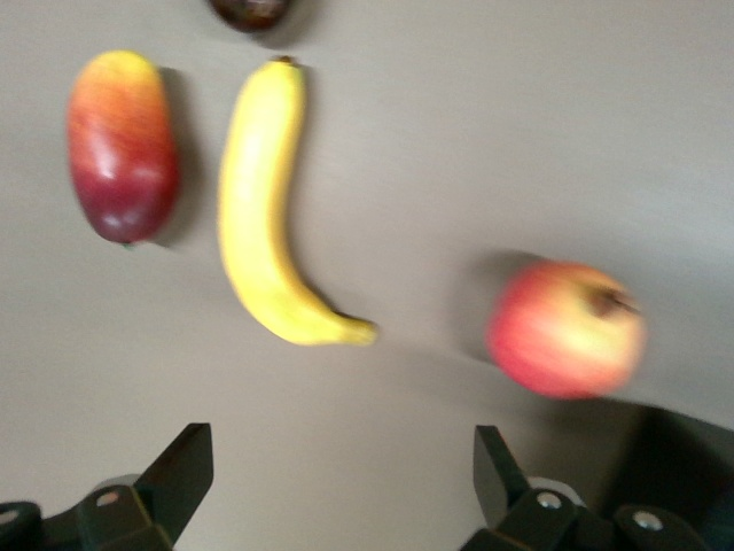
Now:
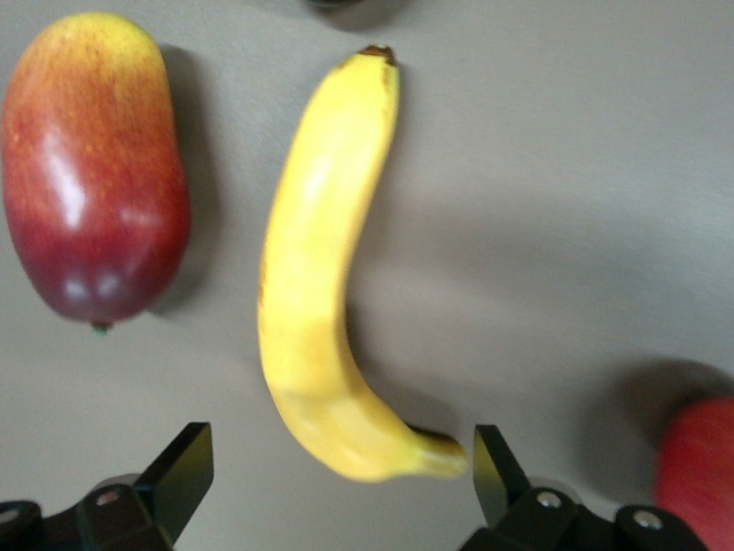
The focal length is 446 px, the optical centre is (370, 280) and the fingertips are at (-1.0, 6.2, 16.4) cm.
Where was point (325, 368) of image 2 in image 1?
[266, 265]
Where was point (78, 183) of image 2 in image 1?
[110, 149]
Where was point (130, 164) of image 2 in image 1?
[140, 138]
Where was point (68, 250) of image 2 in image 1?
[105, 192]
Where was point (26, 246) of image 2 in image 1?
[81, 191]
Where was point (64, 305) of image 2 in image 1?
[103, 229]
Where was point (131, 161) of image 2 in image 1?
[140, 136]
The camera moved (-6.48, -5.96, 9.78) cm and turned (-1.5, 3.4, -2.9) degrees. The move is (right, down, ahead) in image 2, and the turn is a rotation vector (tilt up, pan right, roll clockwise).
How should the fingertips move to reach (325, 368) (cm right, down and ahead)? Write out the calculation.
In image 1: (266, 265)
Lens distortion: small
With the camera's turn undone = (266, 265) rotated by (1.5, -3.4, 2.9) degrees = (239, 247)
Parallax in y = 247 − 368 = -121 px
Pixels from centre = 247 − 280 = -33 px
Depth = (focal length × move down − pixels from centre × move ahead) / parallax = (446 × (-5.96) − (-33) × 9.78) / (-121) = (-2658.16 − (-322.74)) / (-121) = -2335.42 / (-121) = 19.3 cm
Right of the camera = (x − centre x) × depth / focal length = (325 − 370) × 19.3 / 446 = -1.9 cm
Down from the camera = (y − centre y) × depth / focal length = (368 − 280) × 19.3 / 446 = 3.8 cm
Offset = (right, down, depth) − fingertips = (-1.9, 3.8, 19.3) − (-1.0, 6.2, 16.4) = (-0.9, -2.4, 2.9) cm
Between the fingers? no
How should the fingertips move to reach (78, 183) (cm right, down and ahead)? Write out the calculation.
In image 1: (110, 149)
Lens distortion: small
With the camera's turn undone = (110, 149) rotated by (1.5, -3.4, 2.9) degrees = (78, 117)
Parallax in y = 117 − 183 = -66 px
Pixels from centre = 117 − 280 = -163 px
Depth = (focal length × move down − pixels from centre × move ahead) / parallax = (446 × (-5.96) − (-163) × 9.78) / (-66) = (-2658.16 − (-1594.14)) / (-66) = -1064.02 / (-66) = 16.1 cm
Right of the camera = (x − centre x) × depth / focal length = (78 − 370) × 16.1 / 446 = -10.5 cm
Down from the camera = (y − centre y) × depth / focal length = (183 − 280) × 16.1 / 446 = -3.5 cm
Offset = (right, down, depth) − fingertips = (-10.5, -3.5, 16.1) − (-1.0, 6.2, 16.4) = (-9.5, -9.7, -0.3) cm
Between the fingers? no
